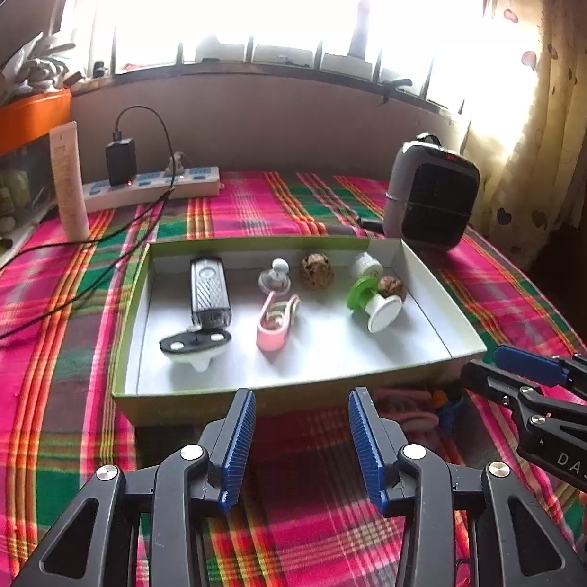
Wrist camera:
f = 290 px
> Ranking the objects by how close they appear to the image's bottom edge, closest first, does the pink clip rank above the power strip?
yes
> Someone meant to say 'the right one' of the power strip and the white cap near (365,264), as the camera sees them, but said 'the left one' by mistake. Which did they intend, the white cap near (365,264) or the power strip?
the white cap
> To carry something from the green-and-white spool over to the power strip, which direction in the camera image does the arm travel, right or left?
left
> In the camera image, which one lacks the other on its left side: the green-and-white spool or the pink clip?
the pink clip
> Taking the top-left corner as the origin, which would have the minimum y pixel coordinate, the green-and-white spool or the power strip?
the power strip
